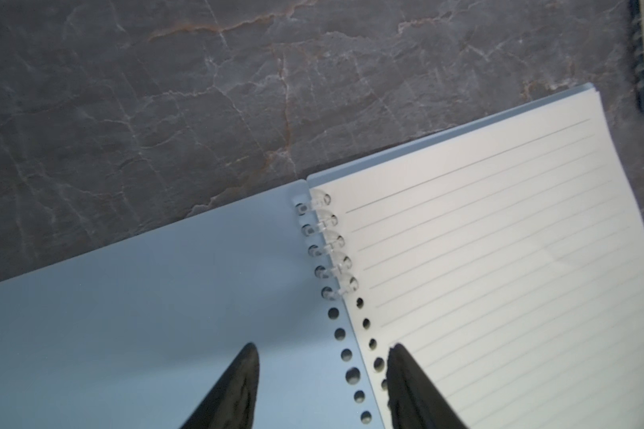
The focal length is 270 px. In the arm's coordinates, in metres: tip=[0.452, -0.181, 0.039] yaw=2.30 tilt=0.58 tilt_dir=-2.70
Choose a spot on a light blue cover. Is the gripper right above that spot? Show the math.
Light blue cover: pixel (93, 346)
Where the gripper would land: (313, 320)
Error right in the image ≈ -0.093 m
Error up in the image ≈ -0.005 m
Image right, in the arm's axes = (cos(yaw), sin(yaw)) = (cos(2.30), sin(2.30)) = (-0.666, 0.746)
Image up, in the arm's axes = (-sin(yaw), cos(yaw)) = (-0.746, -0.666)
Move = error right × image right + error up × image up = -0.093 × (-0.666, 0.746) + (-0.005) × (-0.746, -0.666) = (0.066, -0.066) m
Goal = tip + move = (0.452, -0.181) + (0.066, -0.066) = (0.518, -0.247) m
Distance to move = √(0.066² + (-0.066)²) = 0.093 m
Lined up (within 0.02 m)? 0.093 ≥ 0.02, so no
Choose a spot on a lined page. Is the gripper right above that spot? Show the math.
Lined page: pixel (504, 269)
Where the gripper would land: (313, 320)
Error right in the image ≈ 0.102 m
Error up in the image ≈ 0.020 m
Image right, in the arm's axes = (cos(yaw), sin(yaw)) = (cos(2.30), sin(2.30)) = (-0.666, 0.746)
Image up, in the arm's axes = (-sin(yaw), cos(yaw)) = (-0.746, -0.666)
Move = error right × image right + error up × image up = 0.102 × (-0.666, 0.746) + 0.020 × (-0.746, -0.666) = (-0.083, 0.063) m
Goal = tip + move = (0.452, -0.181) + (-0.083, 0.063) = (0.369, -0.118) m
Distance to move = √((-0.083)² + 0.063²) = 0.104 m
Lined up (within 0.02 m)? 0.104 ≥ 0.02, so no
